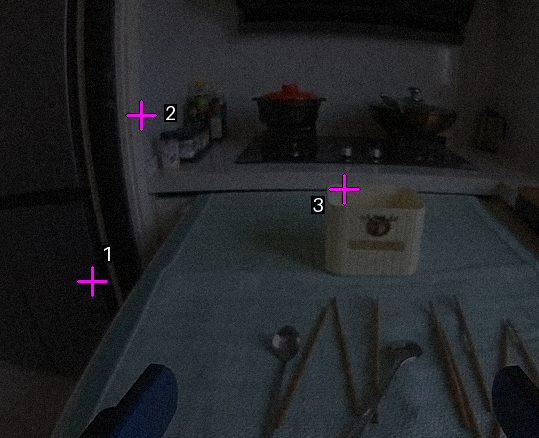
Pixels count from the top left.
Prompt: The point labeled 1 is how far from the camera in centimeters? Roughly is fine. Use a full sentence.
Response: Along the camera's viewing axis, the point labeled 1 is 114 cm out.

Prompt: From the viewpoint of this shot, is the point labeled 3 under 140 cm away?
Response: Yes

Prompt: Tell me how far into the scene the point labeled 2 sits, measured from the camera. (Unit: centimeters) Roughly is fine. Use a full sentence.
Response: The estimated depth of the point labeled 2 from the camera is 102 cm.

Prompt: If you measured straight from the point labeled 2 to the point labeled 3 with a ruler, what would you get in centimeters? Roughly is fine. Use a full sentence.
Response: From the point labeled 2 to the point labeled 3 it is 65 cm.

